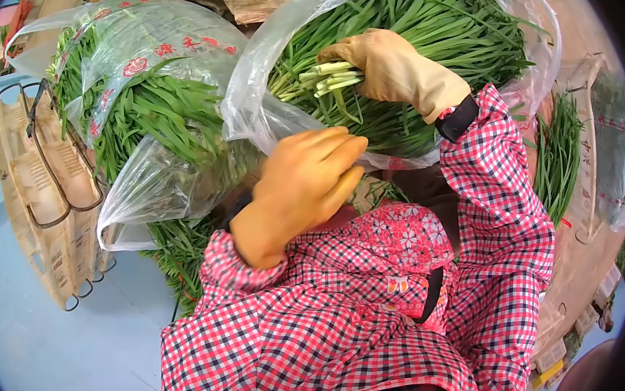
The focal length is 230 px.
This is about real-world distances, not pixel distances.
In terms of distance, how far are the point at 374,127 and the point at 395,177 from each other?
0.21m

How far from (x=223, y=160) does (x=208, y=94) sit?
118mm

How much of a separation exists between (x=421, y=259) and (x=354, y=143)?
21.6 centimetres

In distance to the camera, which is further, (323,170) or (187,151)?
(187,151)

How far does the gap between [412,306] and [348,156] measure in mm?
252

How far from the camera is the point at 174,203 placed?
0.886 feet

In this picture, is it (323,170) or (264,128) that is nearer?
(323,170)

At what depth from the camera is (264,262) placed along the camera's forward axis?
0.844 ft

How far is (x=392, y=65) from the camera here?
7.82 inches

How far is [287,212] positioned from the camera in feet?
0.72

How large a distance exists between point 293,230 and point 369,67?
7.35 inches

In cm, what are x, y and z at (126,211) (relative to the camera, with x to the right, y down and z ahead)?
(-23.0, 2.0, 21.6)

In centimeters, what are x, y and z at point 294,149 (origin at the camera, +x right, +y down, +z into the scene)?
(-1.7, -4.5, 22.0)

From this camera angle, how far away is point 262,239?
23.4 cm

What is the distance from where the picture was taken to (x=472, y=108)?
0.19 m

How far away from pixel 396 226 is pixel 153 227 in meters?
0.39

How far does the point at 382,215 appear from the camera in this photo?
16.06 inches

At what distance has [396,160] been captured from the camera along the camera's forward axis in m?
0.37

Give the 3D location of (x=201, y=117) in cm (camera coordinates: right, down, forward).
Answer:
(-14.4, -10.3, 26.5)

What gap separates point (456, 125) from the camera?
7.58 inches
